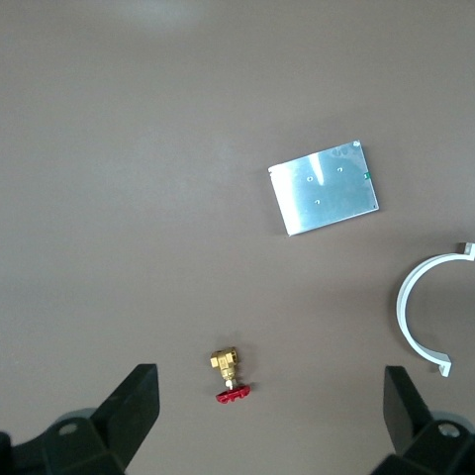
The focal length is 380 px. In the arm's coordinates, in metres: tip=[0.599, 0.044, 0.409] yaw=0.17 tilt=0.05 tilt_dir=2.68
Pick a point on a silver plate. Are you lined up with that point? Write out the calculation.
Silver plate: pixel (323, 187)
Spot straight below the gripper: (300, 267)
Gap right in the picture ≈ 0.036 m
Gap up in the picture ≈ 0.114 m
Picture right, in the arm's axes = (cos(yaw), sin(yaw)) = (cos(0.17), sin(0.17)) = (0.986, 0.169)
Picture up, in the arm's axes = (-sin(yaw), cos(yaw)) = (-0.169, 0.986)
Move = gap right × picture right + gap up × picture up = 0.036 × (0.986, 0.169) + 0.114 × (-0.169, 0.986) = (0.016, 0.118) m
Goal = tip + move = (0.599, 0.044) + (0.016, 0.118) = (0.615, 0.162) m
Length of the move = √(0.016² + 0.118²) = 0.119 m
Lined up (within 0.02 m)? 0.119 ≥ 0.02, so no
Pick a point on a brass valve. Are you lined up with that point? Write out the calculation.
Brass valve: pixel (228, 369)
Spot straight below the gripper: (300, 267)
Gap right in the picture ≈ -0.111 m
Gap up in the picture ≈ -0.151 m
Picture right, in the arm's axes = (cos(yaw), sin(yaw)) = (cos(0.17), sin(0.17)) = (0.986, 0.169)
Picture up, in the arm's axes = (-sin(yaw), cos(yaw)) = (-0.169, 0.986)
Move = gap right × picture right + gap up × picture up = -0.111 × (0.986, 0.169) + (-0.151) × (-0.169, 0.986) = (-0.084, -0.168) m
Goal = tip + move = (0.599, 0.044) + (-0.084, -0.168) = (0.515, -0.124) m
Length of the move = √((-0.084)² + (-0.168)²) = 0.188 m
Lined up (within 0.02 m)? 0.188 ≥ 0.02, so no
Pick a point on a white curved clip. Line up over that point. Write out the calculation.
White curved clip: pixel (402, 310)
Spot straight below the gripper: (300, 267)
Gap right in the picture ≈ 0.147 m
Gap up in the picture ≈ -0.063 m
Picture right, in the arm's axes = (cos(yaw), sin(yaw)) = (cos(0.17), sin(0.17)) = (0.986, 0.169)
Picture up, in the arm's axes = (-sin(yaw), cos(yaw)) = (-0.169, 0.986)
Move = gap right × picture right + gap up × picture up = 0.147 × (0.986, 0.169) + (-0.063) × (-0.169, 0.986) = (0.156, -0.037) m
Goal = tip + move = (0.599, 0.044) + (0.156, -0.037) = (0.755, 0.007) m
Length of the move = √(0.156² + (-0.037)²) = 0.160 m
Lined up already (within 0.02 m)? 0.160 ≥ 0.02, so no
